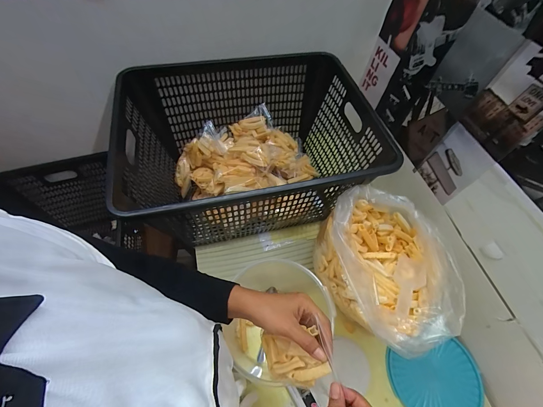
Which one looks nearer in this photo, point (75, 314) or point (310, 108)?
point (75, 314)

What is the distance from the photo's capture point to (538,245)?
0.43 metres

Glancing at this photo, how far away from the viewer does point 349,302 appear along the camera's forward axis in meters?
0.45

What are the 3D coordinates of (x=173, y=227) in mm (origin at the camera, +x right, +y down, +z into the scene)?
(-207, 50, 525)

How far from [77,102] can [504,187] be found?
992mm

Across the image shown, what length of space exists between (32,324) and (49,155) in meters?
0.79

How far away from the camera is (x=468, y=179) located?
1.716 feet

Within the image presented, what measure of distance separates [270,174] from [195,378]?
571 mm

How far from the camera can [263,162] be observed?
0.70 metres

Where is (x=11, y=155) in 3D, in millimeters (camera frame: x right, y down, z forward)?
(-742, -138, 710)

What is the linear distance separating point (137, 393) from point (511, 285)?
2.054ft

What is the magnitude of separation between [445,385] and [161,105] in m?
0.97

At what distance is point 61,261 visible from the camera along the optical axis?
0.22m

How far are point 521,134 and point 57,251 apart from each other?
660 millimetres

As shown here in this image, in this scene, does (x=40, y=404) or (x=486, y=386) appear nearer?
(x=40, y=404)

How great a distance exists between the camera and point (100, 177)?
0.84 meters

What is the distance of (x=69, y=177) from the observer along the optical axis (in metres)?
0.81

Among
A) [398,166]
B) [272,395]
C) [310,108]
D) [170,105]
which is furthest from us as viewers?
[310,108]

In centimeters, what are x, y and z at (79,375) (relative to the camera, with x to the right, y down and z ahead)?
(-13.5, 12.1, 17.5)

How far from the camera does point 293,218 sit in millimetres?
644

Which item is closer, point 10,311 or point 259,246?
point 10,311

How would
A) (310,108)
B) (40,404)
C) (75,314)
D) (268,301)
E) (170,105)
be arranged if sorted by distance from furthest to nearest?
(310,108)
(170,105)
(268,301)
(75,314)
(40,404)

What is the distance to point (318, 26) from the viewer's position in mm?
636
